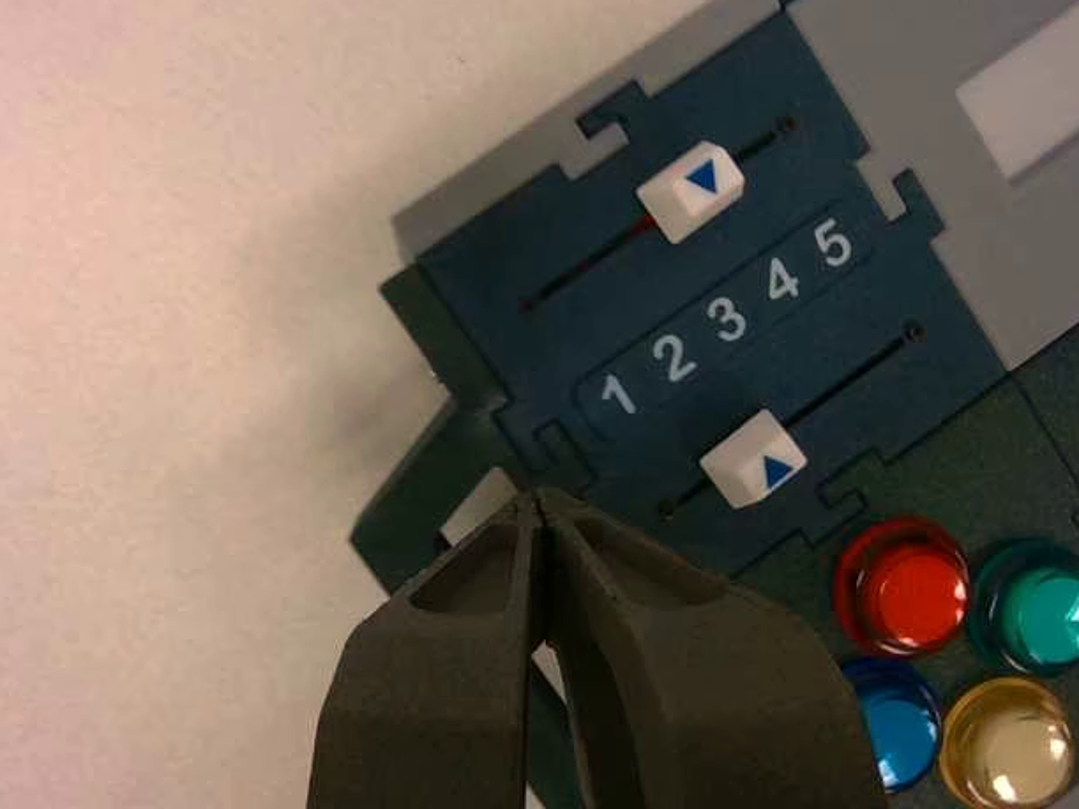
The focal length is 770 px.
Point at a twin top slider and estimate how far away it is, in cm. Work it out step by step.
Location: (691, 188)
Endpoints: (654, 219), (731, 161)
Size in the image = sqrt((731 - 654)^2 + (219 - 161)^2) = 96 px
True size ≈ 1.9 cm
Depth = focal length * true size / size in the image = 770 * 1.9 / 96 = 15.2 cm
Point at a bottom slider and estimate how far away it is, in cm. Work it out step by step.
Location: (751, 460)
Endpoints: (718, 488), (788, 434)
Size in the image = sqrt((788 - 718)^2 + (488 - 434)^2) = 88 px
True size ≈ 1.8 cm
Depth = focal length * true size / size in the image = 770 * 1.8 / 88 = 15.8 cm
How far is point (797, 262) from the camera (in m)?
0.171
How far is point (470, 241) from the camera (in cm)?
16.4
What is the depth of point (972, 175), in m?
0.174
